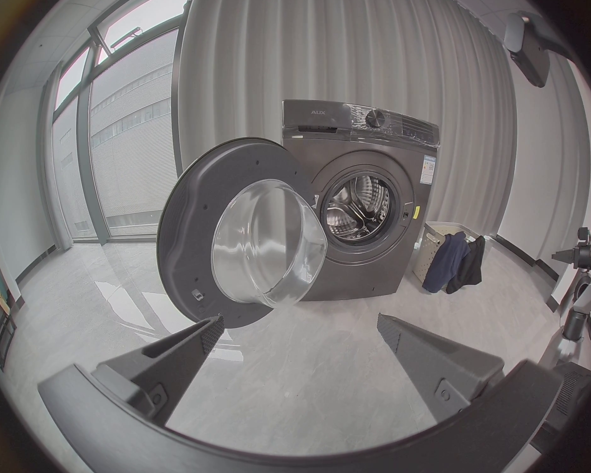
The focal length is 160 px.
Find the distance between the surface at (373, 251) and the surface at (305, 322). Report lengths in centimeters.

42.5 centimeters

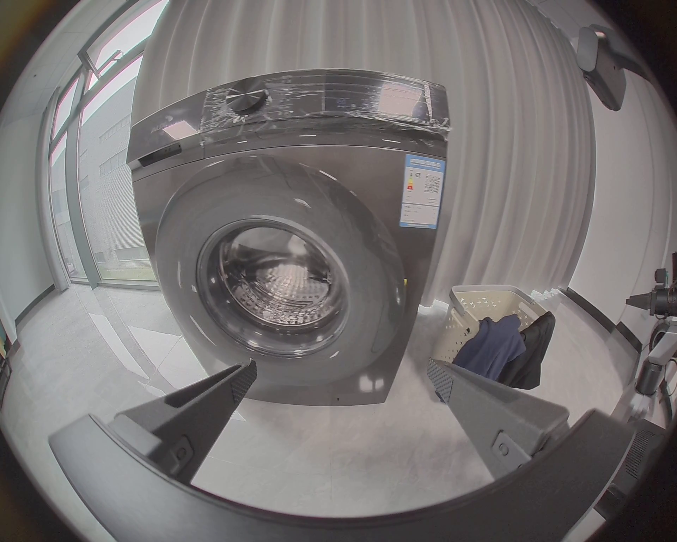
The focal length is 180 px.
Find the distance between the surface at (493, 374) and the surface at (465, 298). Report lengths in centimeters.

30.8 centimeters

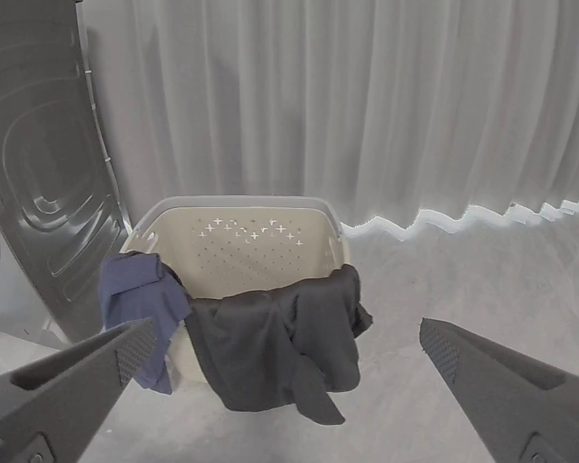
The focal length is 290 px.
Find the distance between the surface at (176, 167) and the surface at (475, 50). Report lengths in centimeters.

104.1 centimeters

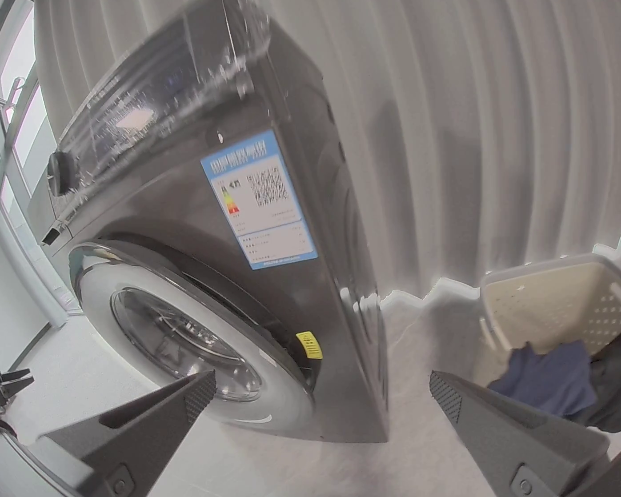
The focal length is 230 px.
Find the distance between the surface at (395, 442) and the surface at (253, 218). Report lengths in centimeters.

64.5 centimeters

